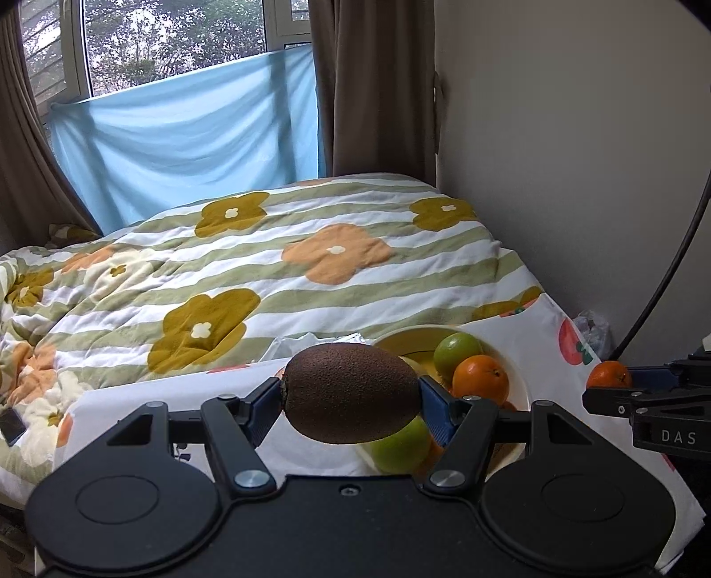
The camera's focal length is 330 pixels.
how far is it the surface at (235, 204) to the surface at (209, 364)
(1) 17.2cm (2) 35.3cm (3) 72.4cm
3
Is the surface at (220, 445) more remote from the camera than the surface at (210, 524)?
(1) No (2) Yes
2
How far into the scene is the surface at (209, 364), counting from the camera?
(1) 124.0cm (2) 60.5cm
2
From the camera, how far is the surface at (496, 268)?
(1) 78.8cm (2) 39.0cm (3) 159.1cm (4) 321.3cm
1
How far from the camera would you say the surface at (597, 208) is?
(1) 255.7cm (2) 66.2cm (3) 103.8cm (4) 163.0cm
2
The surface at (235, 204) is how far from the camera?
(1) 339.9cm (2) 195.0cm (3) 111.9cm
3
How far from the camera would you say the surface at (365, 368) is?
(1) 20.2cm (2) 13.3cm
2
